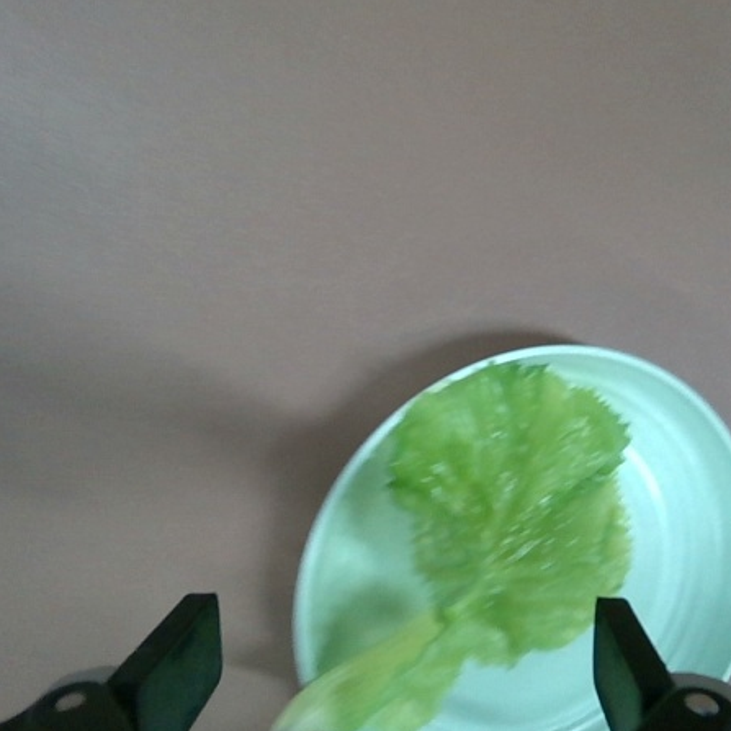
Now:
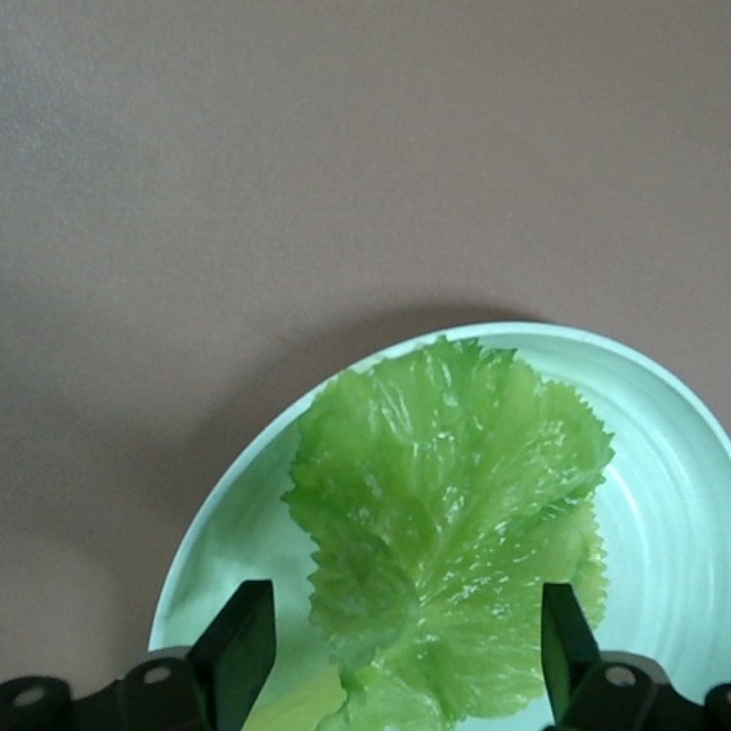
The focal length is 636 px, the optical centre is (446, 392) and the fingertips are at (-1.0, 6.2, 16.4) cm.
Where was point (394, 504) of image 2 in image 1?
[465, 488]
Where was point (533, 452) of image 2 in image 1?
[566, 442]
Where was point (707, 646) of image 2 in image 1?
[718, 588]
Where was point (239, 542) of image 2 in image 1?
[357, 520]
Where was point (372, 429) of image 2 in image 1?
[444, 433]
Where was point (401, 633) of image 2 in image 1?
[475, 584]
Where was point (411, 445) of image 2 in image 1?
[473, 443]
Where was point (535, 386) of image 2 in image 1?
[563, 392]
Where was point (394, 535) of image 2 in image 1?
[466, 511]
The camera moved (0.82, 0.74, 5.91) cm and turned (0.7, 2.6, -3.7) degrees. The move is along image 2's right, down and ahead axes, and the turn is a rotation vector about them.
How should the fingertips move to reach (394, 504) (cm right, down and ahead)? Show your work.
In image 1: (465, 488)
Lens distortion: small
With the camera's turn undone = (465, 488) rotated by (-0.7, -2.6, 3.7) degrees = (430, 496)
Parallax in x = 430 − 394 = 36 px
Pixels from centre = 430 − 446 = -16 px
Depth = (focal length × move right − pixels from centre × move ahead) / parallax = (636 × 0.82 − (-16) × 5.91) / 36 = (521.52 − (-94.56)) / 36 = 616.08 / 36 = 17.1 cm
Right of the camera = (x − centre x) × depth / focal length = (394 − 446) × 17.1 / 636 = -1.4 cm
Down from the camera = (y − centre y) × depth / focal length = (504 − 392) × 17.1 / 636 = 3.0 cm
Offset = (right, down, depth) − fingertips = (-1.4, 3.0, 17.1) − (-1.0, 6.2, 16.4) = (-0.4, -3.2, 0.7) cm
Between the fingers? no
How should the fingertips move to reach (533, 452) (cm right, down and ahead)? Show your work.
In image 1: (566, 442)
Lens distortion: small
With the camera's turn undone = (566, 442) rotated by (-0.7, -2.6, 3.7) degrees = (533, 456)
Parallax in y = 456 − 452 = 4 px, too small to triangulate
Estimated depth ≈ 18.1 cm
Right of the camera = (x − centre x) × depth / focal length = (533 − 446) × 18.1 / 636 = 2.5 cm
Down from the camera = (y − centre y) × depth / focal length = (452 − 392) × 18.1 / 636 = 1.7 cm
Offset = (right, down, depth) − fingertips = (2.5, 1.7, 18.1) − (-1.0, 6.2, 16.4) = (3.5, -4.5, 1.7) cm
Between the fingers? no
